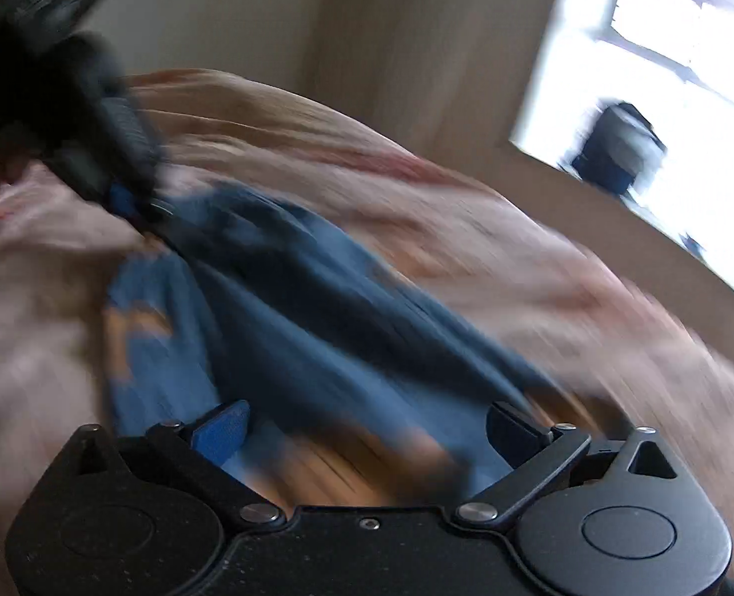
the pants @ (305, 321) camera range = 19.2 cm
camera-to-rumpled pink floral bed cover @ (514, 251) distance = 31.1 cm
camera-to-spot at (546, 184) distance = 139.4 cm
measured depth of the spot at (583, 202) = 130.2 cm
